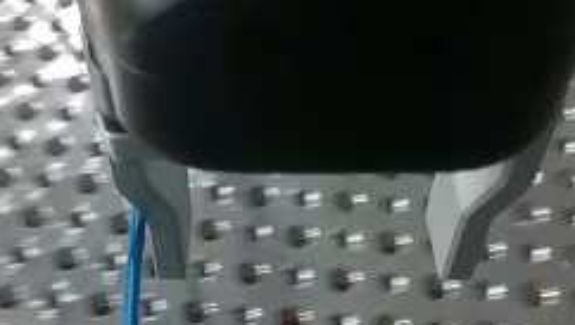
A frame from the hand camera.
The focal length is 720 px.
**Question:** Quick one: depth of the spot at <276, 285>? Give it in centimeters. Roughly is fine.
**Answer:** 22

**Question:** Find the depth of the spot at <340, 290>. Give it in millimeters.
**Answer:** 216

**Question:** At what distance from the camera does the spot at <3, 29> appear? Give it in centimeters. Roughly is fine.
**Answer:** 28

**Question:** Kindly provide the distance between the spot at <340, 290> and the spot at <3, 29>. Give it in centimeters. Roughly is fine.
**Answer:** 16

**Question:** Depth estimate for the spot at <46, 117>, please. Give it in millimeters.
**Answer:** 253

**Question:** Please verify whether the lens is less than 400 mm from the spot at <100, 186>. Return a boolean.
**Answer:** True

